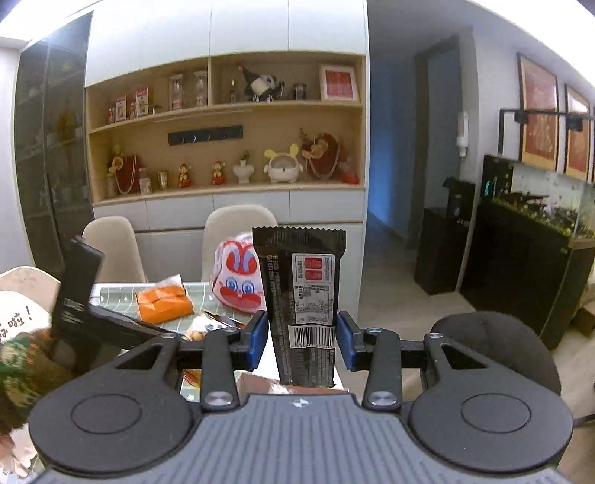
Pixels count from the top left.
### Next, the distance between the spot at pixel 533,167 and the spot at pixel 253,33.
[a] 3.3 feet
[b] 6.8 feet
b

### Is the black wrapper at 301,298 nearer to the camera than the spot at pixel 372,311, or the other way round?
[a] the black wrapper at 301,298
[b] the spot at pixel 372,311
a

### Work out how far the spot at pixel 508,105 is from the camera's viewpoint.
[a] 5.3 feet
[b] 3.4 feet
a

### What's the range from the camera to the spot at pixel 206,348?
0.3 feet

### If I drew a straight line from the black wrapper at 301,298 to the spot at pixel 419,260, how long would it be?
[a] 8.3 feet
[b] 3.9 feet
a

### Which is nearest the camera out of the spot at pixel 419,260 and the spot at pixel 253,33?
[a] the spot at pixel 253,33
[b] the spot at pixel 419,260
a

